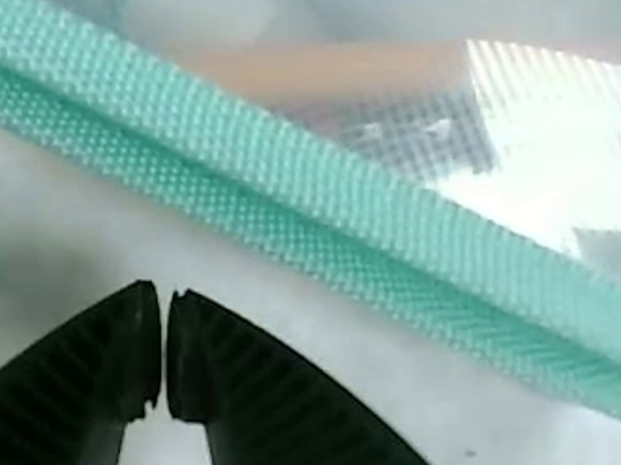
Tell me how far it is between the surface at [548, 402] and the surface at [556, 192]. 3.9 centimetres
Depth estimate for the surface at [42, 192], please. 15.1 centimetres
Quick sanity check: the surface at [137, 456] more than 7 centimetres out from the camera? yes
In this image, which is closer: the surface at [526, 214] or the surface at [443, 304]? the surface at [443, 304]
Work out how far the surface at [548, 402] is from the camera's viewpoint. 16.1 centimetres
